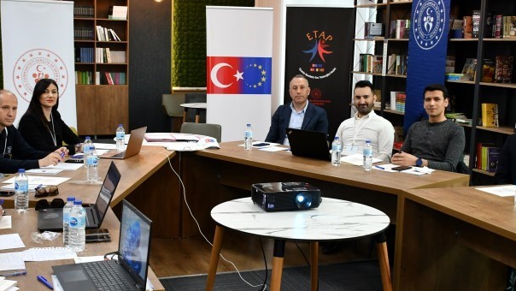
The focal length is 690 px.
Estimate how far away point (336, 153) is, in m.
4.853
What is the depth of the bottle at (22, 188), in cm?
336.5
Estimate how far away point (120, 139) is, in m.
5.306
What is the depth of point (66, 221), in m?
2.772
